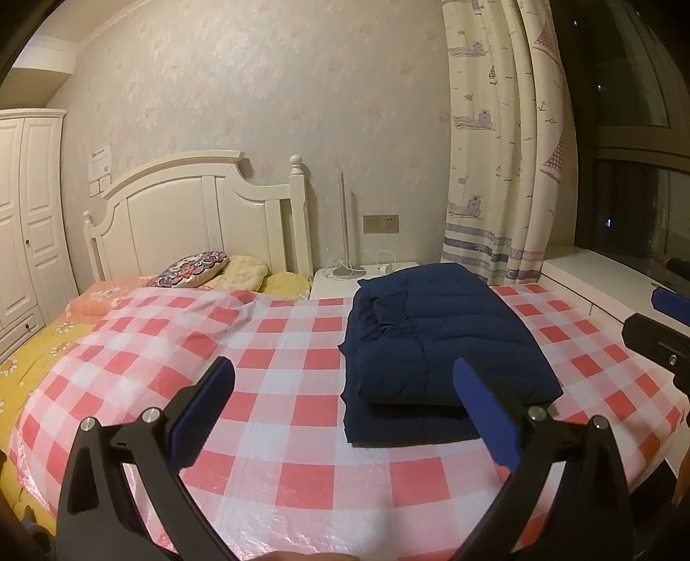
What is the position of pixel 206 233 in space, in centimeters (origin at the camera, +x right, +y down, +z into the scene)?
(-69.3, -25.7, 120.4)

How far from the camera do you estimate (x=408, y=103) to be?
105.5 centimetres

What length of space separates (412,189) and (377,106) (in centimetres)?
45.1

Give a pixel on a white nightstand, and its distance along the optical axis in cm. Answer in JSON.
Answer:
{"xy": [341, 285], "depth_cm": 111.2}

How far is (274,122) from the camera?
1.074 metres

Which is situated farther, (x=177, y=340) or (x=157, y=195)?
(x=157, y=195)

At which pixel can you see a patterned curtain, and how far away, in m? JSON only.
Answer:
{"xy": [496, 143], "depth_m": 0.767}

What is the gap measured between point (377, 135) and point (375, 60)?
42.7cm

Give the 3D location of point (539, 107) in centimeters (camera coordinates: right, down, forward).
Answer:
(51.7, -46.8, 43.9)

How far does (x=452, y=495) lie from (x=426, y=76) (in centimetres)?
152.2

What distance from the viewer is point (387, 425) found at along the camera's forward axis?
0.820 ft

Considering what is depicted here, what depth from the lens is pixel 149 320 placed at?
0.432m

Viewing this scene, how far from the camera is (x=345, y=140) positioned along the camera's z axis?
3.695 ft

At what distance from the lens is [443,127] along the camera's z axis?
3.605ft

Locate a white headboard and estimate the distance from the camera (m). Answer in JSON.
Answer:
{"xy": [194, 216], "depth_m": 1.168}

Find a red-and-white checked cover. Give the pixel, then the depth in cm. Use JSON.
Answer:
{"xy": [276, 354], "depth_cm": 43.4}

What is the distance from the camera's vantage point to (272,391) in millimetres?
352

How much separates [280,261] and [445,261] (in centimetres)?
76.7

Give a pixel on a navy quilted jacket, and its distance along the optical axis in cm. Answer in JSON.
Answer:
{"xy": [436, 341], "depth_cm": 26.7}

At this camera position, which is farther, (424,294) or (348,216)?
(348,216)

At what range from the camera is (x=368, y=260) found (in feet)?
4.370

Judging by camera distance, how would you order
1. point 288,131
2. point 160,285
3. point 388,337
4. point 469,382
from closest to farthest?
point 469,382, point 388,337, point 160,285, point 288,131
